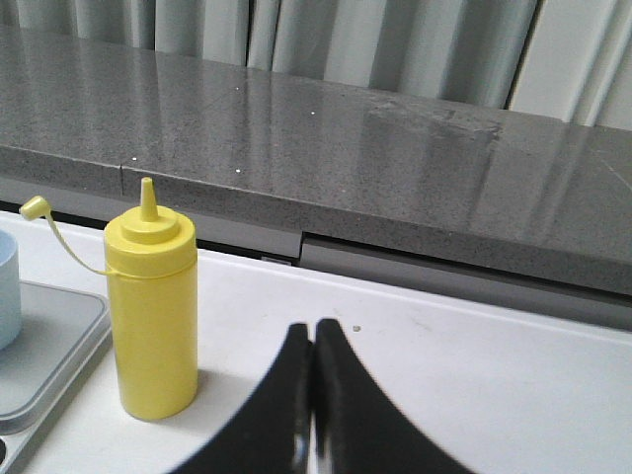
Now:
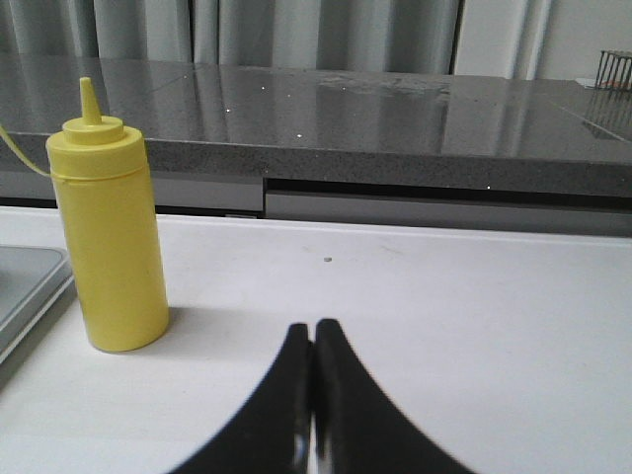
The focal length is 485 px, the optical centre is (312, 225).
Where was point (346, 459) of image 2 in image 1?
on the gripper
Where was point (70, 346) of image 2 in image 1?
[103, 405]
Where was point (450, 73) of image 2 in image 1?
[507, 106]
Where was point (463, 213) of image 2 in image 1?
[499, 290]
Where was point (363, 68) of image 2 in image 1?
[418, 91]
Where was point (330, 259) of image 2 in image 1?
[359, 328]
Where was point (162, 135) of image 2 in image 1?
[210, 177]
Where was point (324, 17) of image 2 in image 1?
[383, 37]
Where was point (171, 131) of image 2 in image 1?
[219, 171]
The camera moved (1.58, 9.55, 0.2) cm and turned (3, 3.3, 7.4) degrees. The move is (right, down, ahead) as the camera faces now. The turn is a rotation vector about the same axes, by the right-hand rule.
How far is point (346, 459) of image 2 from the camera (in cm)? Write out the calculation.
In image 1: it moves with the camera, so can't triangulate
Depth ≈ 6.4 cm
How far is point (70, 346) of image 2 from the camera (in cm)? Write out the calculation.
In image 1: (103, 405)
Lens distortion: small
Corrected for the turn = (103, 405) rotated by (-3, -3.3, -7.4) degrees = (92, 468)
Disparity in y = 468 - 346 = 122 px
Pixels from centre = 468 - 225 = 243 px
Depth = (focal length * move down - pixels from centre * move ahead) / disparity = (485 * 9.55 - 243 * 0.2) / 122 = (4631.75 - 48.6) / 122 = 4583.15 / 122 = 37.6 cm
